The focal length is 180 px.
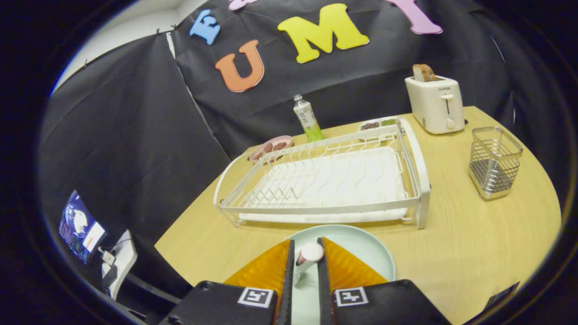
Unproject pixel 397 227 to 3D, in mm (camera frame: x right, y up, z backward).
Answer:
(163, -113, -220)

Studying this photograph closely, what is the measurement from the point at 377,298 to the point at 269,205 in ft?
1.191

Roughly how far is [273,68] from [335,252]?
0.884m

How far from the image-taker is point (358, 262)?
90 mm

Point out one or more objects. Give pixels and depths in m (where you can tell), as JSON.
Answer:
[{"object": "table", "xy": [465, 255]}, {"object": "spoon", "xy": [308, 255]}, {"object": "dish rack", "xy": [325, 179], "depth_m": 0.428}, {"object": "basket", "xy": [495, 161]}, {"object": "plate", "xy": [371, 246], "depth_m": 0.202}, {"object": "toaster", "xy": [436, 104], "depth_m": 0.325}]

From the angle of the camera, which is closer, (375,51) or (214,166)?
(375,51)

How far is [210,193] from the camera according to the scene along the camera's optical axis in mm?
643

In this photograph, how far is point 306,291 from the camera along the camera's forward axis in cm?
17.1

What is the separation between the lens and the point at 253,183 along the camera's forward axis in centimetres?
54.8

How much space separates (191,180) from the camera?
0.989 m

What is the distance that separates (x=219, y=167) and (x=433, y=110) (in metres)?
1.174

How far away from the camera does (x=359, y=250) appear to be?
207mm

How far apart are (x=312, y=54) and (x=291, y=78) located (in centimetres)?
17.0

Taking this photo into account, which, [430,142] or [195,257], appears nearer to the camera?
[195,257]

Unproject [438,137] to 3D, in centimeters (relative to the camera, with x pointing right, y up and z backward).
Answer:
(45.6, 9.6, -40.9)

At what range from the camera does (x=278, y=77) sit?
77.7 centimetres

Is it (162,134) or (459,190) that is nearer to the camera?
(459,190)

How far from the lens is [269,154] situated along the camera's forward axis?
1.780 feet
